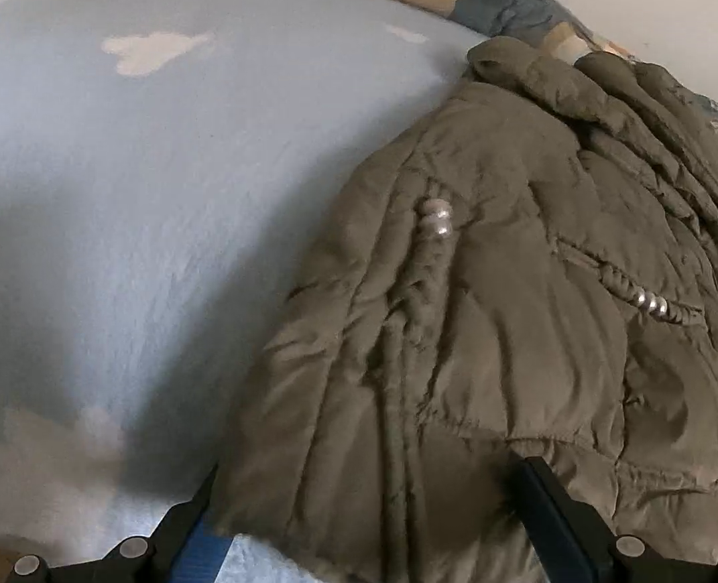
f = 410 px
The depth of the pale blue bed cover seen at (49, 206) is 0.145 m.
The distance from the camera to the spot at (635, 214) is 0.227 m.
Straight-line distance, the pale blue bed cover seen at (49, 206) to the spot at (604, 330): 0.246 m.
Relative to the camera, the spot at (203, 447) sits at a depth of 0.115 m.
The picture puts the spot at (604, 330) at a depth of 0.148 m.
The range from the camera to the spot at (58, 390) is 0.107 m.
